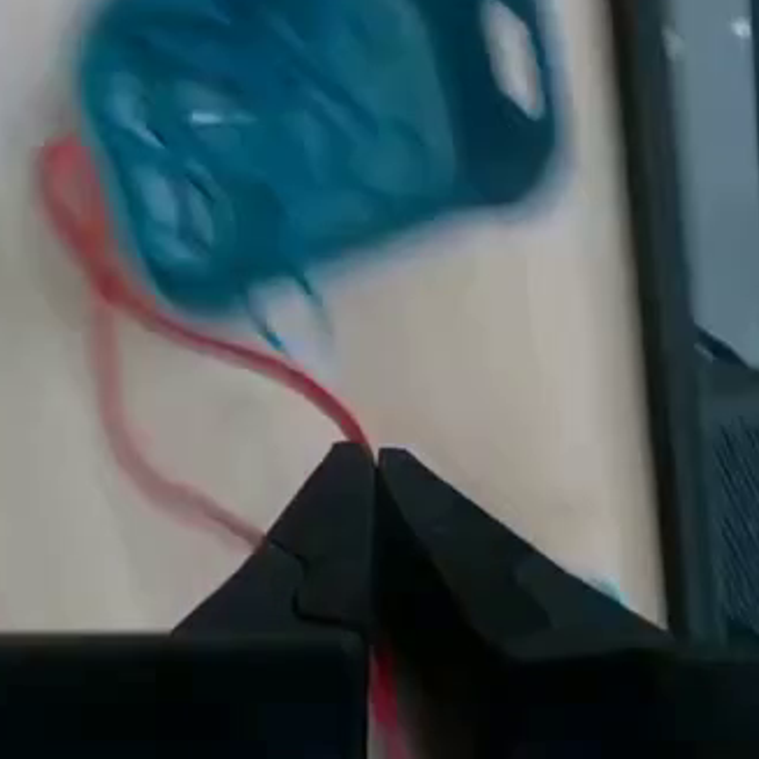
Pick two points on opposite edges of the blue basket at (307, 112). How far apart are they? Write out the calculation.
True size ≈ 15.5 cm
Opposite edges: (98, 162), (546, 50)
Size in the image = √((546 - 98)² + (162 - 50)²) = 462 px
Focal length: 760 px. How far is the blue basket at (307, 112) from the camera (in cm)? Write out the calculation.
Depth = focal length · true size / size in the image = 760 · 15.5 / 462 = 25.5 cm
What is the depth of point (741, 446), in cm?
79.3
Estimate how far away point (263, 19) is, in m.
0.251
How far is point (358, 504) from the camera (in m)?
0.084
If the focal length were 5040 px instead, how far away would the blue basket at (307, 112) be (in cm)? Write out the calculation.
Depth = focal length · true size / size in the image = 5040 · 15.5 / 462 = 169.1 cm
